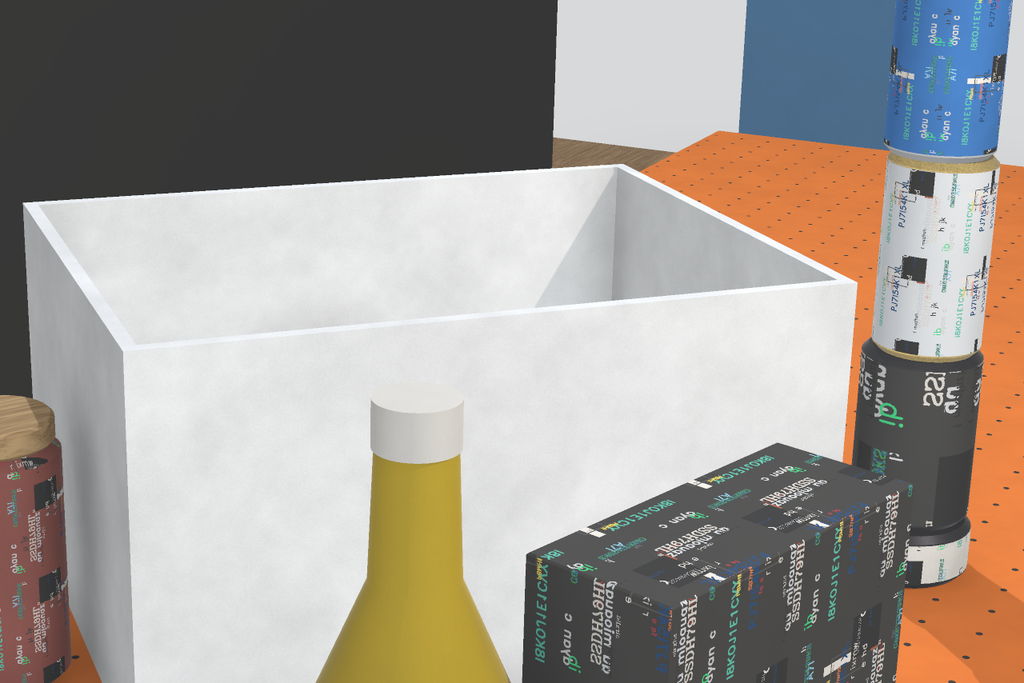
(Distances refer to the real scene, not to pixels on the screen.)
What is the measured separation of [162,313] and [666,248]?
32.3 centimetres

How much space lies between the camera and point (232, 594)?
98.2 cm

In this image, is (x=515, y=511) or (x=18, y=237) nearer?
(x=515, y=511)

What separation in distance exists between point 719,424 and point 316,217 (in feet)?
1.075

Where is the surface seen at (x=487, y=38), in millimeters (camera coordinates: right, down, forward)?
(-30, -373, 2419)

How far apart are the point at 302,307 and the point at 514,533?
0.973ft

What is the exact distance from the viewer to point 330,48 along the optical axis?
207.8cm

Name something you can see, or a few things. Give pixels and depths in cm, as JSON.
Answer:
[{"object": "can", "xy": [934, 258], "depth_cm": 115.7}]

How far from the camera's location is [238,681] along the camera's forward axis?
998 millimetres

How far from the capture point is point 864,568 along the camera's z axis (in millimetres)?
735

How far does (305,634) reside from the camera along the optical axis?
1005mm

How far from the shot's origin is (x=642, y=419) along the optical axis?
104.3cm

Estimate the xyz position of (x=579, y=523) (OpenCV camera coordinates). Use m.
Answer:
(0.036, 0.097, 1.048)

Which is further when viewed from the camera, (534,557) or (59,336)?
(59,336)

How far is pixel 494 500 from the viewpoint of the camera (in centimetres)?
102.4

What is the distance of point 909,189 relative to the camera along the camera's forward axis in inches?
45.42

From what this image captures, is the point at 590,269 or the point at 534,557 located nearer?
the point at 534,557

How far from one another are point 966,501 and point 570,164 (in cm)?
433.4
